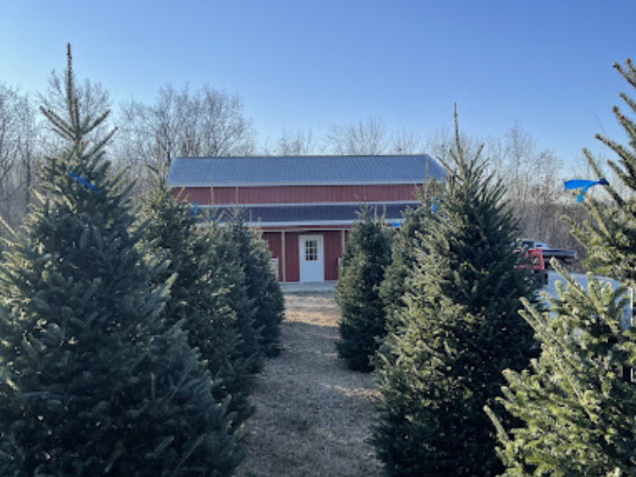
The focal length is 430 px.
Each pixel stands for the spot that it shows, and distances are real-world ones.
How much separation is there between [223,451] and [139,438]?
590 millimetres

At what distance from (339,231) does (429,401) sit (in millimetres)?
20511

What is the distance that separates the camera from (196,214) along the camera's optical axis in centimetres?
640

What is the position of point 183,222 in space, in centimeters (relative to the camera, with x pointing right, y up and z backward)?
(-181, 22, -582)

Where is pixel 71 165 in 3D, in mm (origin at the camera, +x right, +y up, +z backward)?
(-1980, 584, -3480)

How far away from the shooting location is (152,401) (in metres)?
3.03

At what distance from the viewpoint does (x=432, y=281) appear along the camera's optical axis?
4.71m

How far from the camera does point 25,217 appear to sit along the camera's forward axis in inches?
131

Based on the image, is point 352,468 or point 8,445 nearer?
point 8,445

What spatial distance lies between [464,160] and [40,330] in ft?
14.0

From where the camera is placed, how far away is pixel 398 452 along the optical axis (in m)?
4.61

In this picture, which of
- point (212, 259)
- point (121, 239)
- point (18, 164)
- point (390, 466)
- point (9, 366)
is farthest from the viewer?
point (18, 164)

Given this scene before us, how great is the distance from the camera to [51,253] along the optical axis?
3207mm

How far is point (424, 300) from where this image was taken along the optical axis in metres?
4.80

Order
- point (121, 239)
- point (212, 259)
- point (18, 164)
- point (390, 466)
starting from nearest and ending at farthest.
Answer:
1. point (121, 239)
2. point (390, 466)
3. point (212, 259)
4. point (18, 164)

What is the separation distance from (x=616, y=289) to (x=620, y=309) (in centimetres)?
12

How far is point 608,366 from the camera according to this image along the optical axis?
2.35 metres

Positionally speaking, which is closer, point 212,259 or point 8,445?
point 8,445

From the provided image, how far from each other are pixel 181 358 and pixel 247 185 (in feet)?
75.0

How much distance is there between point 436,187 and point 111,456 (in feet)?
14.6

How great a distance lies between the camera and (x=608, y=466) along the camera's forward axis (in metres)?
2.28

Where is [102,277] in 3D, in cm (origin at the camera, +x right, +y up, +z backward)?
(-164, -29, -329)

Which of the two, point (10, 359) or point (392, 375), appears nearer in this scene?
point (10, 359)
